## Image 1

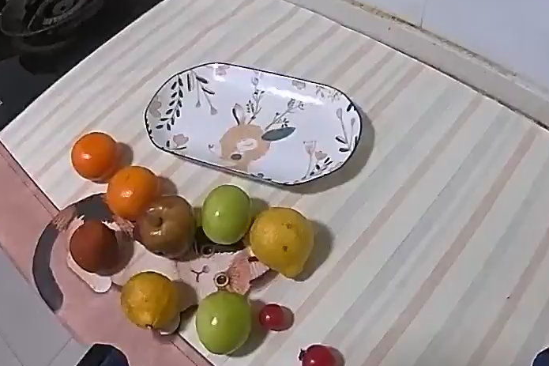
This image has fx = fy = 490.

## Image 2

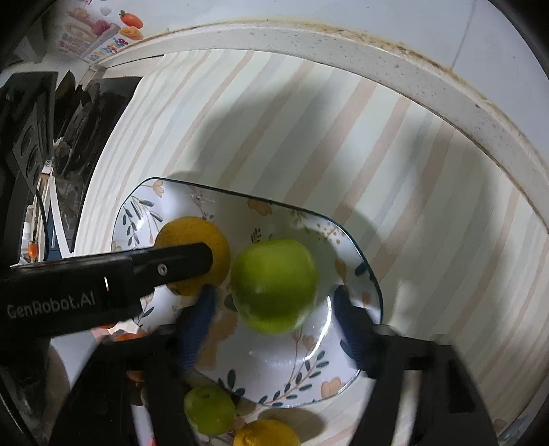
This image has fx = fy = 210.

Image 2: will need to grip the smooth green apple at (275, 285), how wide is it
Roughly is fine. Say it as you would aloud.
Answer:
two inches
